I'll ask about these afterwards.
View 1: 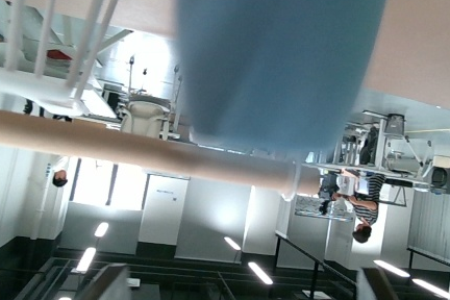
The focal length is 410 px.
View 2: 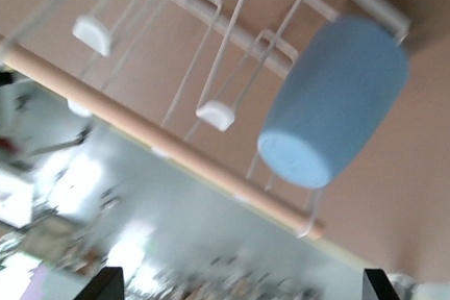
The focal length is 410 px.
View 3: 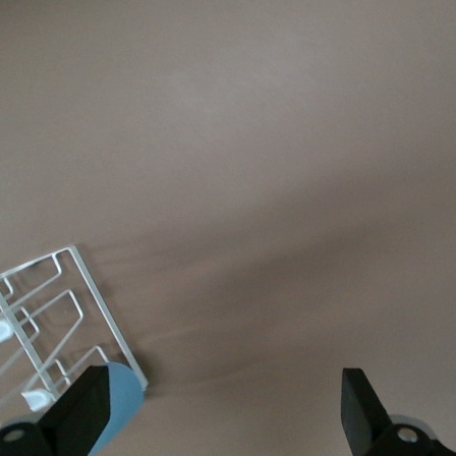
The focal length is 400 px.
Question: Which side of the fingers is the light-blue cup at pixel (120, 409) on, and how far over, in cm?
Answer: left by 15.1

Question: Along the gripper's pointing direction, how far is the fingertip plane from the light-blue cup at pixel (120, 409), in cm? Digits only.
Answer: 29.6

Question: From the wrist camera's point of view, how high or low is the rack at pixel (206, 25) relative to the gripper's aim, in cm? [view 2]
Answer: up by 13.9

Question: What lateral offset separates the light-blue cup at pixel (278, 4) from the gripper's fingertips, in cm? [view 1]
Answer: right by 1.3

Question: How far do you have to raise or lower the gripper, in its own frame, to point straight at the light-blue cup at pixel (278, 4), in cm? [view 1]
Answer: up by 10.5

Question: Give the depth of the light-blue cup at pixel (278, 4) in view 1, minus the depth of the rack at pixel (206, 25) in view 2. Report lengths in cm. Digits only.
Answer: -27.2

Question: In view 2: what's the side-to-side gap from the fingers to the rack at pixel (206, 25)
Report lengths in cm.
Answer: left by 5.6

